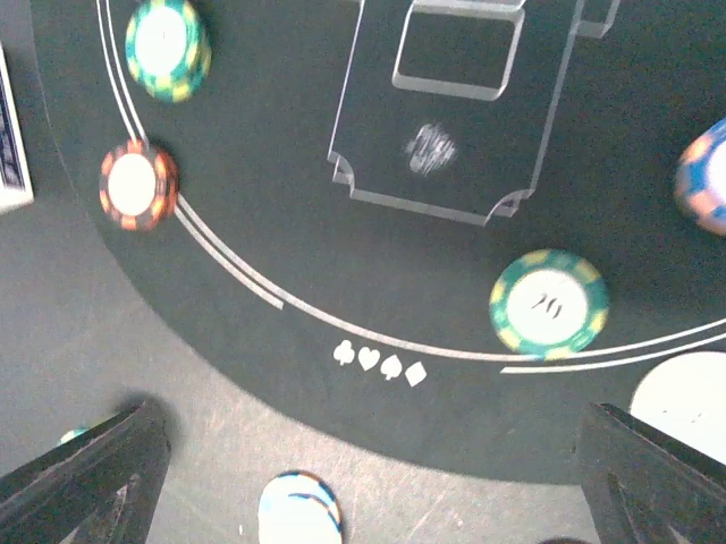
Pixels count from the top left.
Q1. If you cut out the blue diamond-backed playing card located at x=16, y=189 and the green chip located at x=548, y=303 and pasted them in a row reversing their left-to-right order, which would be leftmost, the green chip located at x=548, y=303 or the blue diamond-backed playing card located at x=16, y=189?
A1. The green chip

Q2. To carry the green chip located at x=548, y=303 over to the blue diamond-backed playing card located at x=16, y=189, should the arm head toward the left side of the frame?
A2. Yes

